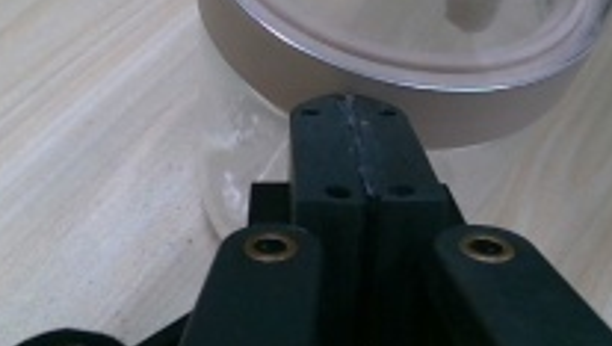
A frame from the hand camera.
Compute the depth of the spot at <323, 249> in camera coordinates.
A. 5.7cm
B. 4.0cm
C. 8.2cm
C
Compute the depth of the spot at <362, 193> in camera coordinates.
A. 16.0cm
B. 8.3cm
B
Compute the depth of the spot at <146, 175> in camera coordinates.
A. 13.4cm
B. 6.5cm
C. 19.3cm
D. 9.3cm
C
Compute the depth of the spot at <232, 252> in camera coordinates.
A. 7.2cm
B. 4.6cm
A
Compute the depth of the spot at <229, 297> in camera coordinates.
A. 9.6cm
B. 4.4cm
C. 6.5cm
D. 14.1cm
C
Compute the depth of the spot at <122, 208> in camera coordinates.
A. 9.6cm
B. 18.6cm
B
